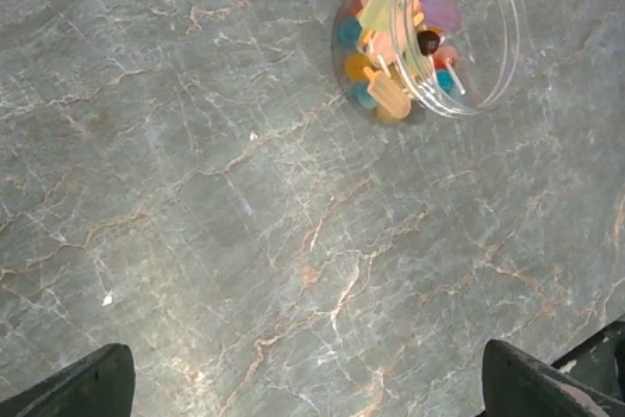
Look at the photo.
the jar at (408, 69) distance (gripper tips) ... 0.20 m
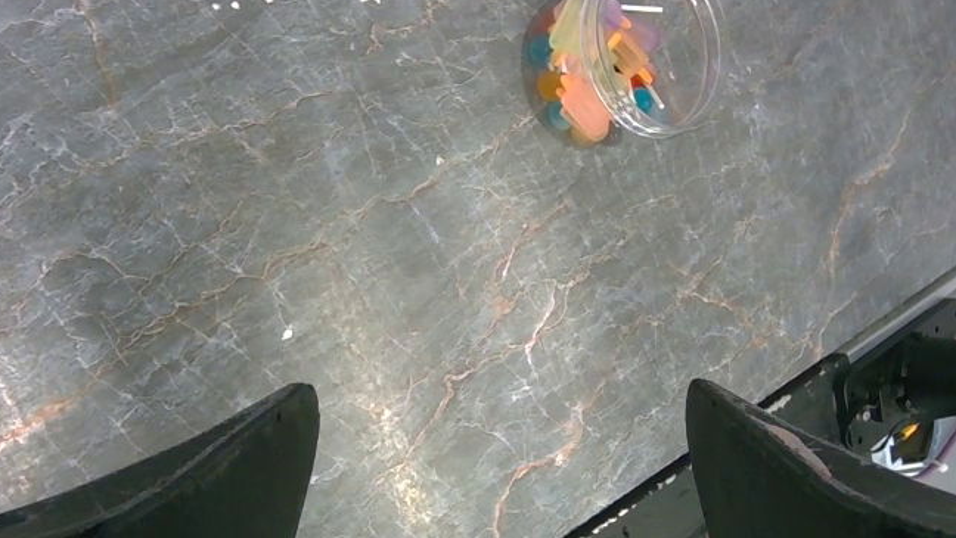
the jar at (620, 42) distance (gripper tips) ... 0.25 m
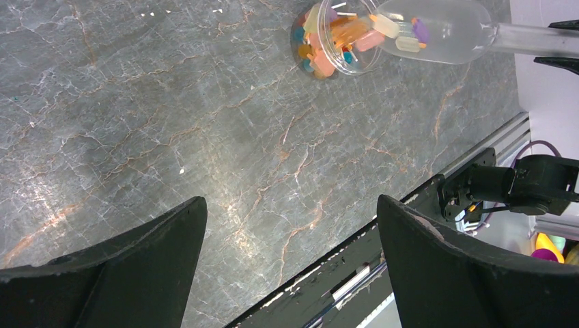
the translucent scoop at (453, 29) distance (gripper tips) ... 0.26 m
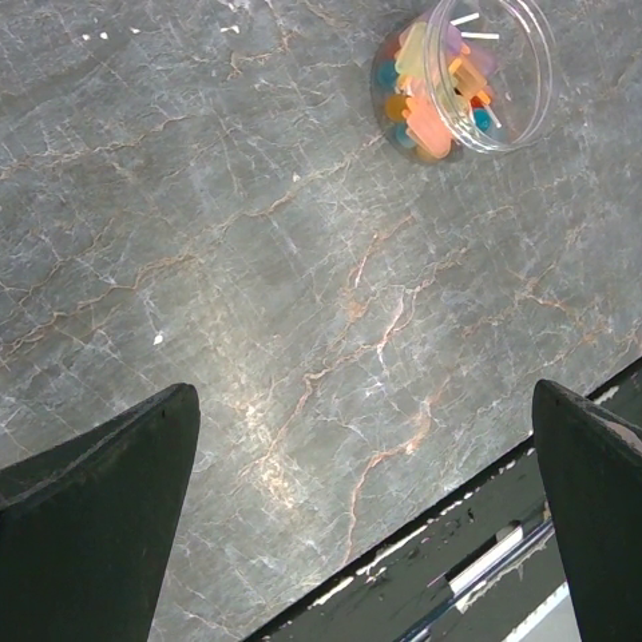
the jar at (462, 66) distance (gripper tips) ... 0.26 m
